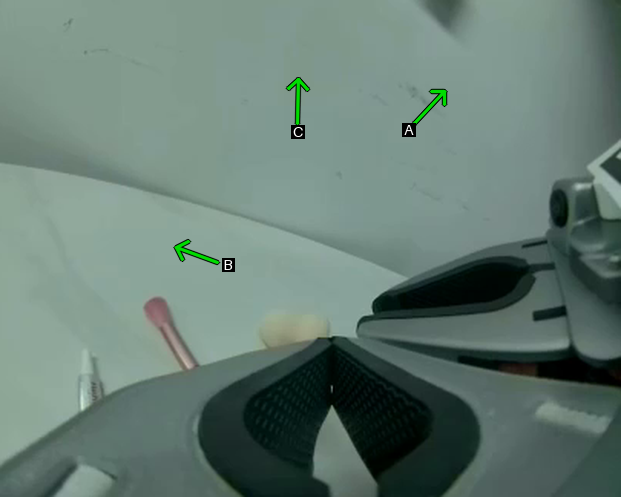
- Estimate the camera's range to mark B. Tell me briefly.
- About 24.7 centimetres from the camera.
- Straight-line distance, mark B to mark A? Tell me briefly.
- 50.1 centimetres
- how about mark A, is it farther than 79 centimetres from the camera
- No.
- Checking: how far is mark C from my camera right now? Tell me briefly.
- The depth is 28.9 centimetres.
